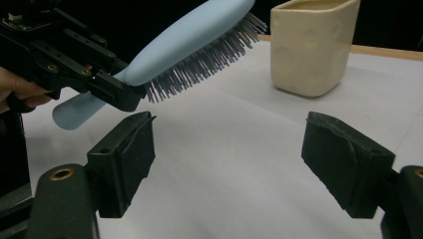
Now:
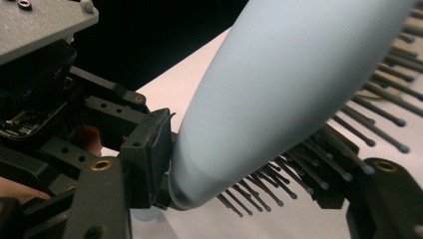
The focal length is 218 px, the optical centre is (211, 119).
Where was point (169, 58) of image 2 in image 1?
hidden
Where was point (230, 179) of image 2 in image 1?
moved
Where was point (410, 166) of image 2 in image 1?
hidden
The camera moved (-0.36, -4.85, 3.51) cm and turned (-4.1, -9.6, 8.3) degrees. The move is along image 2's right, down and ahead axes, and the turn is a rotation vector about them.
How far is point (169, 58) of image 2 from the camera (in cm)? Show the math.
Same point in image 1: hidden, so can't triangulate
Depth ≈ 119.1 cm
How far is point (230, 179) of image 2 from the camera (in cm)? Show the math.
Same point in image 1: it moved, so can't triangulate
Depth ≈ 8.7 cm
